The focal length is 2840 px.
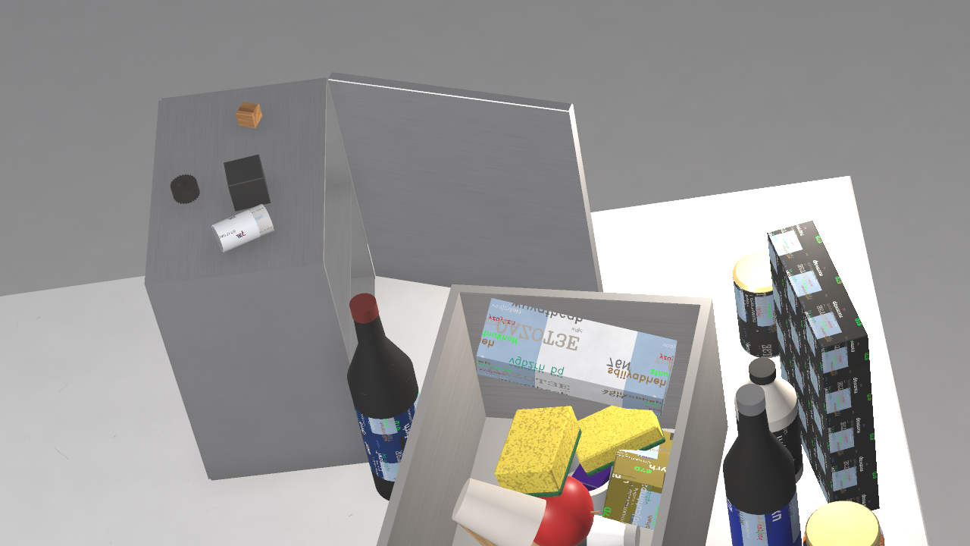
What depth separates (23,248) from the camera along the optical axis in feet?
16.415

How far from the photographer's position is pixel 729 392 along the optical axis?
3357 mm

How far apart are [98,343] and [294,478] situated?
364 millimetres

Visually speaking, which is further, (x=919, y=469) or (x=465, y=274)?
(x=919, y=469)

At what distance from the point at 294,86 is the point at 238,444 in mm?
425

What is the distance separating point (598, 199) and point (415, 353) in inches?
57.33

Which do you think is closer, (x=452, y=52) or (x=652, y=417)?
(x=652, y=417)

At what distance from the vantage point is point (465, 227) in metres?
3.444

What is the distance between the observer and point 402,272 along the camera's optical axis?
3.548 m

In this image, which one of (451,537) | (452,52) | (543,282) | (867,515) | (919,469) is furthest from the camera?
(452,52)

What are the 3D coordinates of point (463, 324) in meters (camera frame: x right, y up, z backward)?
(-0.025, -0.059, -3.252)

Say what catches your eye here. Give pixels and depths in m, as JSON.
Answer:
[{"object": "bottle", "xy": [760, 479], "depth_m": 2.998}, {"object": "cup", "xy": [499, 513], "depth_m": 3.014}]

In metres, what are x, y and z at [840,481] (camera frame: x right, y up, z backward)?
(0.395, -0.232, -3.154)

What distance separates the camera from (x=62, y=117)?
17.165ft

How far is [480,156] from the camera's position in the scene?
3.342 metres

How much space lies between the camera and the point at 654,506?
3.113 metres

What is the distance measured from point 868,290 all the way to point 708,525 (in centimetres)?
40.5

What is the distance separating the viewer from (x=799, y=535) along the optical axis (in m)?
3.095
